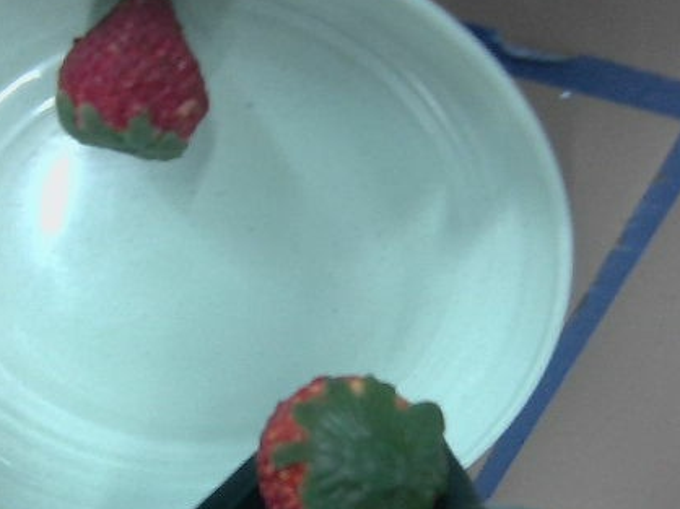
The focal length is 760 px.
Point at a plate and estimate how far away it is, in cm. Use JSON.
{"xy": [69, 329], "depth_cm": 21.8}
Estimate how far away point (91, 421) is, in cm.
23.4
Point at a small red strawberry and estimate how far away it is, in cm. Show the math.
Position in the image: (130, 90)
Endpoints: (88, 32), (188, 140)
Span in the image = sqrt((188 - 88)^2 + (140 - 32)^2) = 147 px
True span ≈ 3.1 cm
Distance from the camera = focal length * true span / span in the image = 760 * 3.1 / 147 = 16.0 cm
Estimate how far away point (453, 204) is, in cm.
19.4
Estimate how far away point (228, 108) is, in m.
0.18
